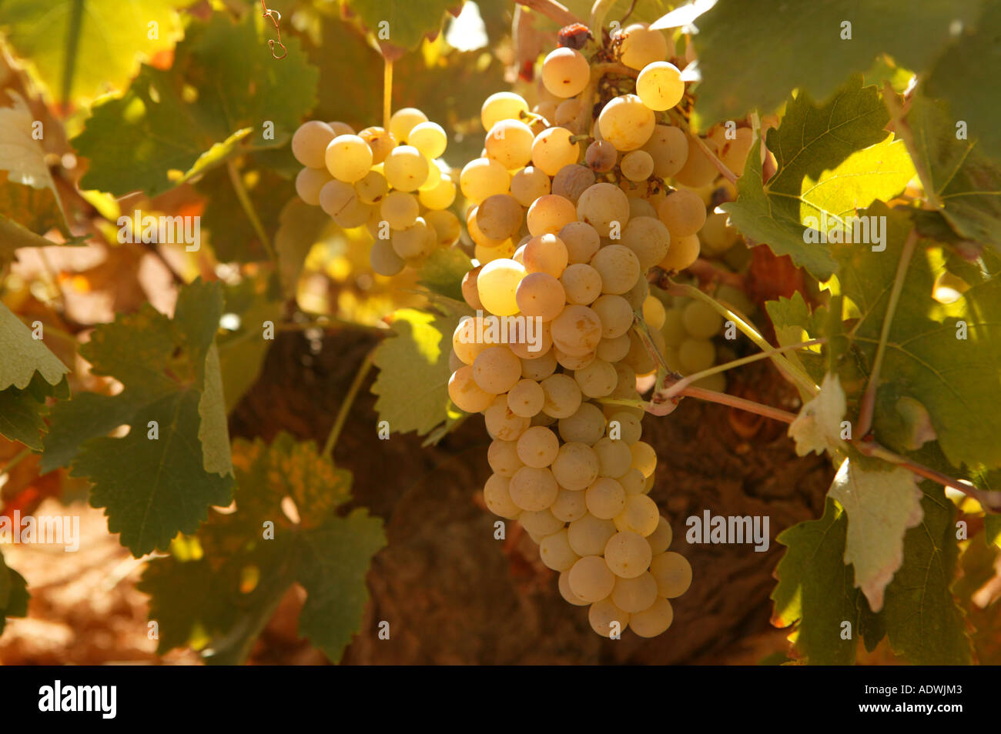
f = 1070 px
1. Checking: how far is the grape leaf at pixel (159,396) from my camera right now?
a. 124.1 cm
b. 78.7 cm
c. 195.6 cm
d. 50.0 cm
d. 50.0 cm
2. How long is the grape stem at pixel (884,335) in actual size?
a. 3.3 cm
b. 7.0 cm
b. 7.0 cm
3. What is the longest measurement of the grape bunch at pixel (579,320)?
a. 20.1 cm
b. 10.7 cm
a. 20.1 cm
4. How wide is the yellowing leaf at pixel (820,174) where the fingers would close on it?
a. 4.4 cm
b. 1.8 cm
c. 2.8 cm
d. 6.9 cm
d. 6.9 cm
